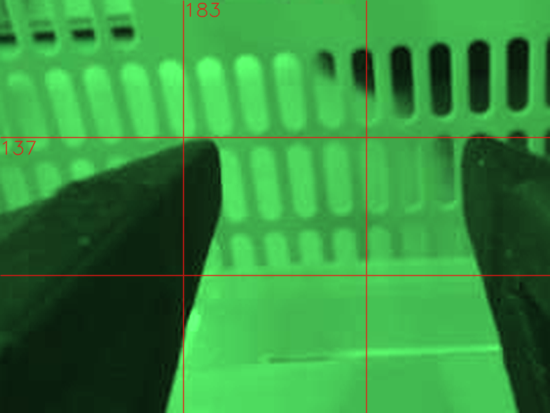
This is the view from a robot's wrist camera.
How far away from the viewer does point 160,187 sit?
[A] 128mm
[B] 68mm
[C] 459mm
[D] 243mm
[A]
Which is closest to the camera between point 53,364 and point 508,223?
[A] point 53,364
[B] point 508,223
[A]
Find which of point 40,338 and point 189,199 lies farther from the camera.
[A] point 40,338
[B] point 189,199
[B]
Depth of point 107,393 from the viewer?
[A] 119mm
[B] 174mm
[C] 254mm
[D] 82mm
[A]
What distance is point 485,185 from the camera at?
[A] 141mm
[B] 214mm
[A]
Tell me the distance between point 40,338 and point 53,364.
5mm
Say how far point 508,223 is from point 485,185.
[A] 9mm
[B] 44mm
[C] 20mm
[A]
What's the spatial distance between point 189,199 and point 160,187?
11mm
